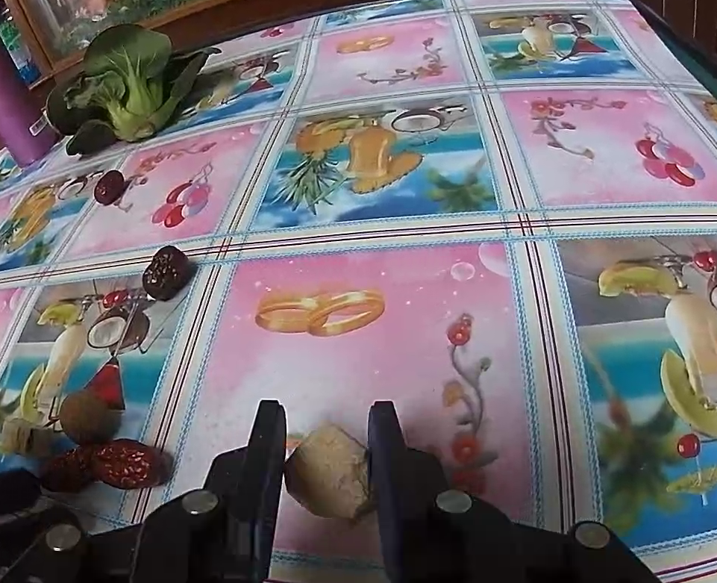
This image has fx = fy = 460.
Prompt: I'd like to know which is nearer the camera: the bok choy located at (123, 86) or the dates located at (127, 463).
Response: It looks like the dates is nearer.

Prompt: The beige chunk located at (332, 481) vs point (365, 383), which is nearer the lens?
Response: It's the beige chunk located at (332, 481).

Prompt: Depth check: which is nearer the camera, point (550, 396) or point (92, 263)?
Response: Point (550, 396) is in front.

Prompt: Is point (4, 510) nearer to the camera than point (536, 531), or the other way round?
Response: The closer one is point (536, 531).

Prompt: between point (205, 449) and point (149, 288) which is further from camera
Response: My answer is point (149, 288).

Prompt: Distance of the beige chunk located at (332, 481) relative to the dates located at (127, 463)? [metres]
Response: approx 0.083 m

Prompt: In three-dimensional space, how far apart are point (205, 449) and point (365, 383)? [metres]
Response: roughly 0.063 m

